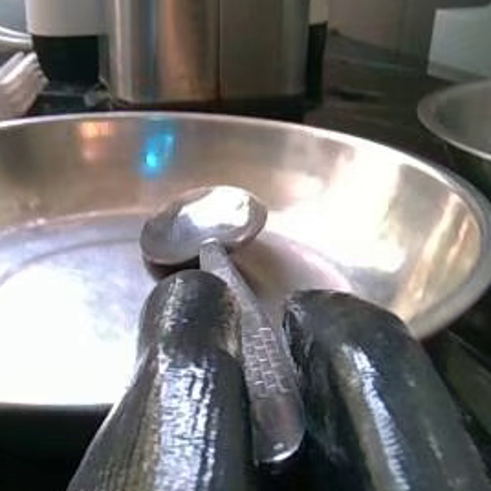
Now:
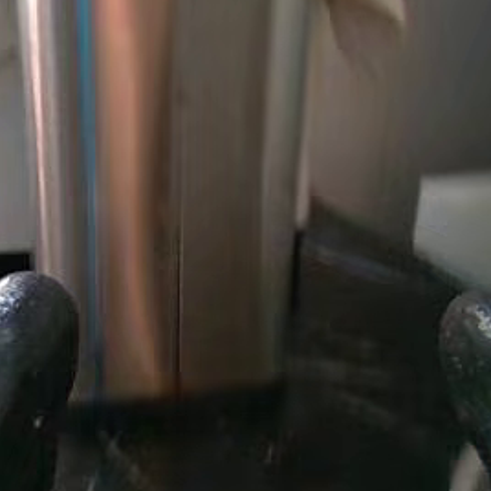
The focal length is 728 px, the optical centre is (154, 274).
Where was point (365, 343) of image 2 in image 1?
[375, 97]
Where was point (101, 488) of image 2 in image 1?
hidden
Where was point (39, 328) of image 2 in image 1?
on the gripper
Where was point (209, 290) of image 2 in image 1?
[242, 13]
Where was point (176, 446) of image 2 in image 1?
hidden
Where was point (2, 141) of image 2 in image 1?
out of view
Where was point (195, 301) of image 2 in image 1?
[231, 22]
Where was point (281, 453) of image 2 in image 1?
hidden
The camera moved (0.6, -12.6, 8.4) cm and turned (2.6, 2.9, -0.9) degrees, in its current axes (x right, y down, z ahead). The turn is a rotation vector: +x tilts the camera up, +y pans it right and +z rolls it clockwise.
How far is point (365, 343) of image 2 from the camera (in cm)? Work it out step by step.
In image 1: (375, 97)
Lens distortion: small
With the camera's turn undone = (375, 97) rotated by (-2.6, -2.9, 0.9) degrees = (336, 137)
Parallax in y = 137 - 343 = -206 px
Pixels from centre = 137 - 274 = -137 px
Depth = (focal length · move down - pixels from centre · move ahead) / parallax = (728 · (-12.6) - (-137) · 8.4) / (-206) = (-9172.8 - (-1150.8)) / (-206) = -8022 / (-206) = 38.9 cm
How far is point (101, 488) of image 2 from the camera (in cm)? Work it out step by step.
In image 1: hidden, so can't triangulate
Estimated depth ≈ 27.0 cm
